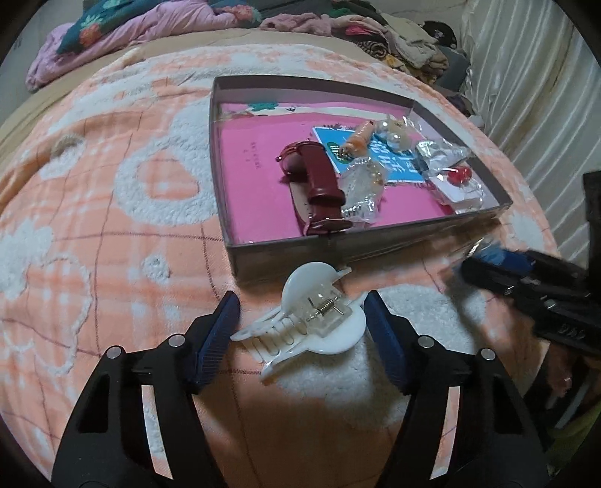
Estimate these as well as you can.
**Does the spot at column 192, row 96 appear deeper in the image than the spot at column 356, row 70? (yes/no)**
No.

**Along the viewing direction, how far away is the spot at column 299, row 66 (millimetres)?**
395 mm.

**Need the camera-distance difference: the spot at column 241, row 137 minus the spot at column 147, row 293. In millimetres, please.**
88 mm.

**Estimate the camera's range to the spot at column 448, row 248. In millimetres, please.**
174 mm.

**The spot at column 147, row 293 and the spot at column 356, row 70: distance (millimetres)?**
660 mm.

